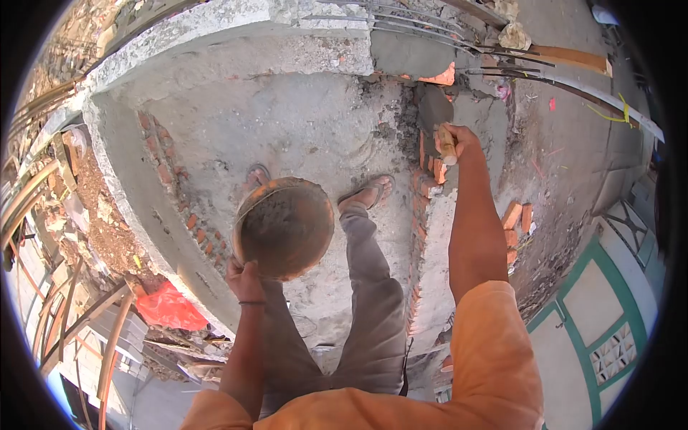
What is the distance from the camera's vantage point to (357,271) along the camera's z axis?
0.626m

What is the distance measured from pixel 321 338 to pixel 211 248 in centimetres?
119.0

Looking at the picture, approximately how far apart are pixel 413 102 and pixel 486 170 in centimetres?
44.1

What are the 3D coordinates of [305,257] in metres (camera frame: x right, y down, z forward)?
(-0.081, 0.126, 0.578)

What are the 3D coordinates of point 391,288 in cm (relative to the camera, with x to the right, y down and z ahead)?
(13.9, 19.6, 51.6)

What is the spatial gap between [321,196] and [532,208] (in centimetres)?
127.0

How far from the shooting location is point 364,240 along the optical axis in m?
0.703

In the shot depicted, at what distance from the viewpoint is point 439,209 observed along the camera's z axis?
26.77 inches

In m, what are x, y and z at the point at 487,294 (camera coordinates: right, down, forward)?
(0.168, 0.093, 0.189)

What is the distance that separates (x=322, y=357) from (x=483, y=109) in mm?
2080

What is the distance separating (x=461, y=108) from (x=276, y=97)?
57.0 centimetres

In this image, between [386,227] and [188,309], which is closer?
[188,309]

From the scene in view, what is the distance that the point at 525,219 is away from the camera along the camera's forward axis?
902 millimetres

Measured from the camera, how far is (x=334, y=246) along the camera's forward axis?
100.7 centimetres

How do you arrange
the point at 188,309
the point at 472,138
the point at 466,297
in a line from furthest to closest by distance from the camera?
1. the point at 188,309
2. the point at 472,138
3. the point at 466,297

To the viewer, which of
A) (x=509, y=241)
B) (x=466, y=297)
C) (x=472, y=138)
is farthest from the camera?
(x=509, y=241)

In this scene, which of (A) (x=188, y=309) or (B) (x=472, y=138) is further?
(A) (x=188, y=309)

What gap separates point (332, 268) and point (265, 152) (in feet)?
2.129

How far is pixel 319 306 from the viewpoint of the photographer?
4.221 ft

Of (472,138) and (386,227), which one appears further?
(386,227)

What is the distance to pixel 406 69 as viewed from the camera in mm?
444

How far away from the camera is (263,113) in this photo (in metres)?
0.664

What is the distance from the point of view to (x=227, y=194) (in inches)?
33.64
